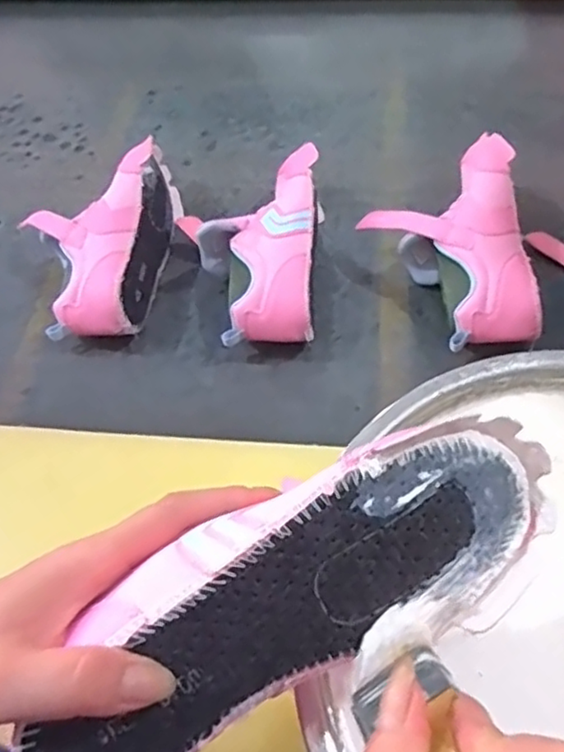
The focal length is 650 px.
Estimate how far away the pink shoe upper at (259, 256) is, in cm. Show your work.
Edge pixels: (305, 143), (305, 342)
Real size ≈ 19.7 cm
Size in pixels = 342 - 143 = 199 px
Distance = focal length * real size / size in pixels = 650 * 19.7 / 199 = 64.3 cm
